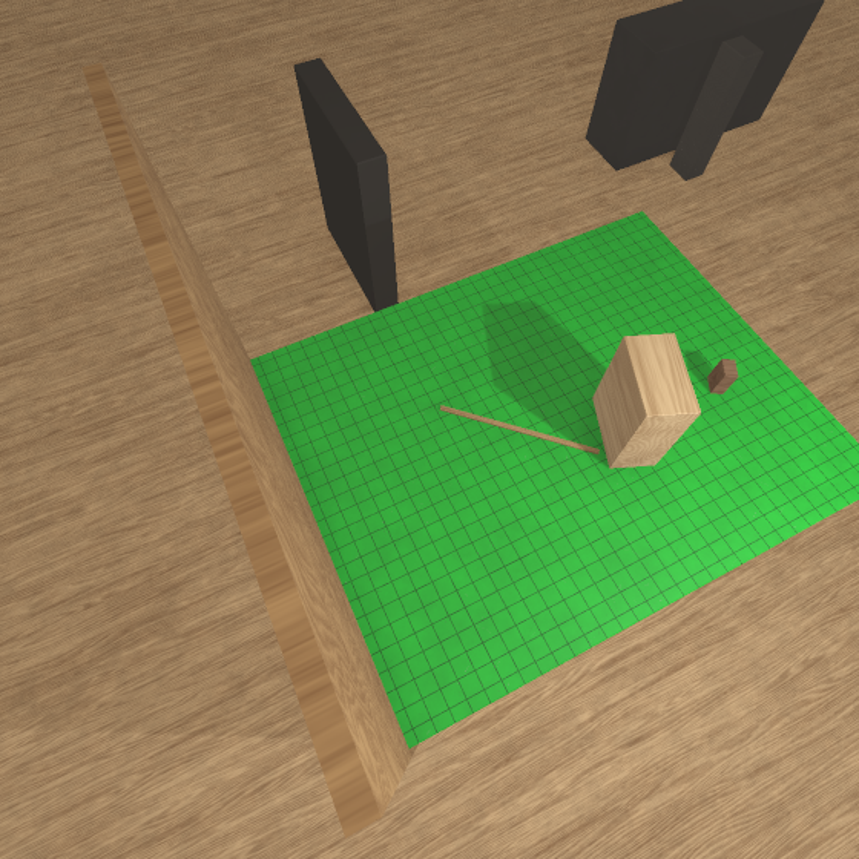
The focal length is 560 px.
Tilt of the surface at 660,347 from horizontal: 0 degrees
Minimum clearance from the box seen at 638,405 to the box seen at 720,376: 13.6cm
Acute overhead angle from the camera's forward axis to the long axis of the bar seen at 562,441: 72 degrees
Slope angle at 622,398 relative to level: 90 degrees
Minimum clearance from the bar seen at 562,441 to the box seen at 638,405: 1.0cm
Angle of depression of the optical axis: 63 degrees
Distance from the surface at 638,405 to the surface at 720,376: 27.7cm
